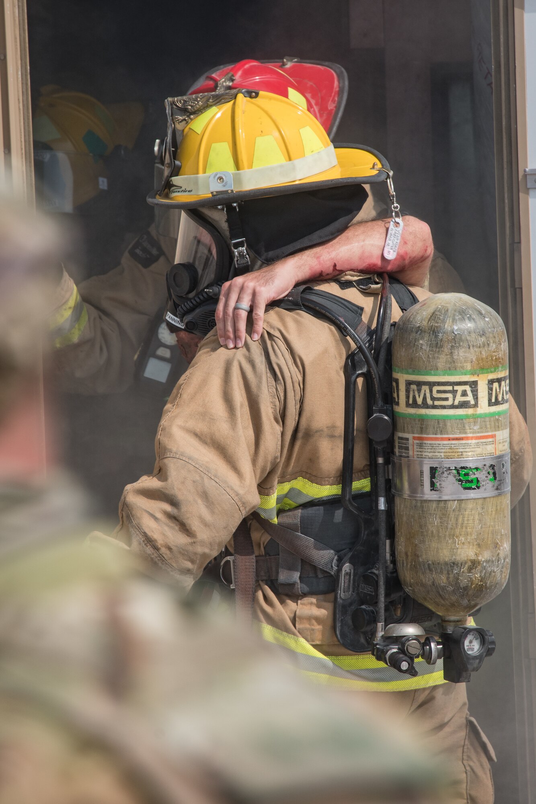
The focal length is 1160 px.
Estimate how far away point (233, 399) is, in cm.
149.5
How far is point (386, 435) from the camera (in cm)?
153.8
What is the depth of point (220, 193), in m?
1.657
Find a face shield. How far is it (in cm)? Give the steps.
Position in the image: (196, 275)
Edges: (189, 330), (204, 218)
Size in pixels = sqrt((204 - 189)^2 + (330 - 218)^2) = 113 px
Actual size ≈ 17.0 cm
Depth = focal length * actual size / size in pixels = 1160 * 17.0 / 113 = 174.5 cm
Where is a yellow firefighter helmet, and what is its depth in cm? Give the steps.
Position in the image: (259, 152)
Edges: (175, 156), (385, 159)
Size in pixels = sqrt((385 - 175)^2 + (159 - 156)^2) = 210 px
Actual size ≈ 30.7 cm
Depth = focal length * actual size / size in pixels = 1160 * 30.7 / 210 = 169.6 cm
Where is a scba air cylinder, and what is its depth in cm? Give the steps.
Position in the image: (452, 455)
Edges: (450, 293), (452, 626)
Size in pixels = sqrt((452 - 450)^2 + (626 - 293)^2) = 333 px
Actual size ≈ 43.4 cm
Depth = focal length * actual size / size in pixels = 1160 * 43.4 / 333 = 151.2 cm
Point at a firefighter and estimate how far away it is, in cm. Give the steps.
Position in the image: (279, 404)
Edges: (216, 100), (453, 800)
Size in pixels = sqrt((453 - 216)^2 + (800 - 100)^2) = 739 px
Actual size ≈ 100.9 cm
Depth = focal length * actual size / size in pixels = 1160 * 100.9 / 739 = 158.4 cm
